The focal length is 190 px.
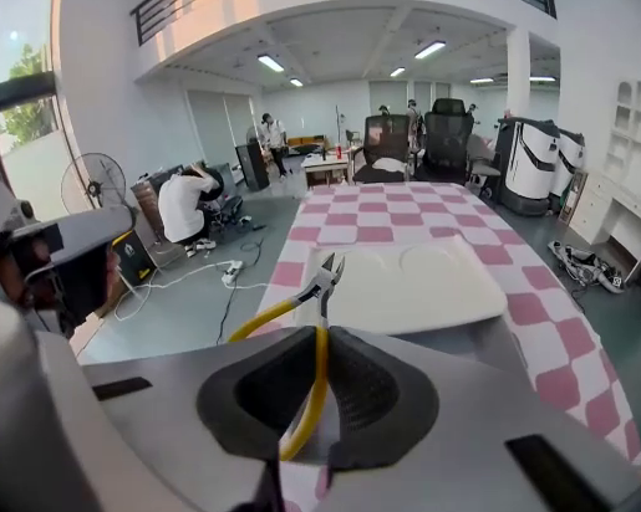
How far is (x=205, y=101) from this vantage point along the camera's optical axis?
303.6 cm

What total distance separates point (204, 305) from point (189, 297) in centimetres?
21.3

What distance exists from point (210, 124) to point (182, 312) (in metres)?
4.27

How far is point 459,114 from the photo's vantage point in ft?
4.26

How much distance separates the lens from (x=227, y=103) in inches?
148.64

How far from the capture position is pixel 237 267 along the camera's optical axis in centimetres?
149.7

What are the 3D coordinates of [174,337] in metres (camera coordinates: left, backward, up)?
(1.031, -1.124, -0.602)

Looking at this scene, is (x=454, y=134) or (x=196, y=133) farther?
(x=196, y=133)

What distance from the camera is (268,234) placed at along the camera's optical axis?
1949mm

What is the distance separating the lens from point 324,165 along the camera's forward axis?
2.18m

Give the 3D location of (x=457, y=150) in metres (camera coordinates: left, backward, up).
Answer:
(-1.406, -1.499, 1.046)

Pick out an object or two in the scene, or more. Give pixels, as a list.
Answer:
- white lid (421, 286)

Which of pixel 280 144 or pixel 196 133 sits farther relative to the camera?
pixel 280 144

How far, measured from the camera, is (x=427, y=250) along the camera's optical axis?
25.8 cm

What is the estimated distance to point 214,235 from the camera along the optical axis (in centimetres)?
208.9

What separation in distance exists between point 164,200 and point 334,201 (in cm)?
173.4

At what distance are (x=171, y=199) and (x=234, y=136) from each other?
4192mm

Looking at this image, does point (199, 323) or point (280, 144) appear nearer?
point (199, 323)
